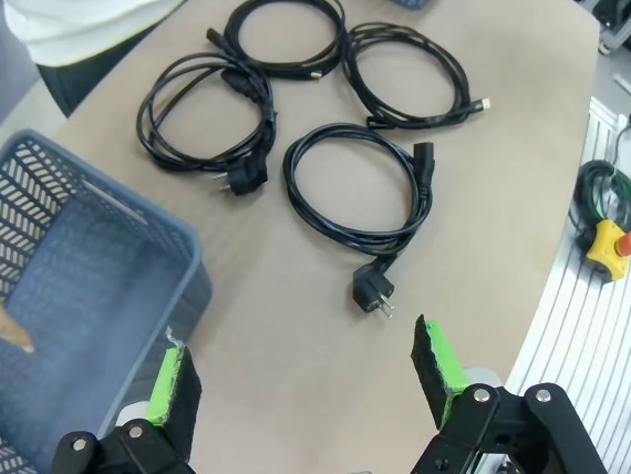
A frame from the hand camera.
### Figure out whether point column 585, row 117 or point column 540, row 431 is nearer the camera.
point column 540, row 431

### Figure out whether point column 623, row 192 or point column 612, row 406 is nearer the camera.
point column 612, row 406

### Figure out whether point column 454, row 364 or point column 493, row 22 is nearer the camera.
point column 454, row 364

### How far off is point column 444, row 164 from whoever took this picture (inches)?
17.5

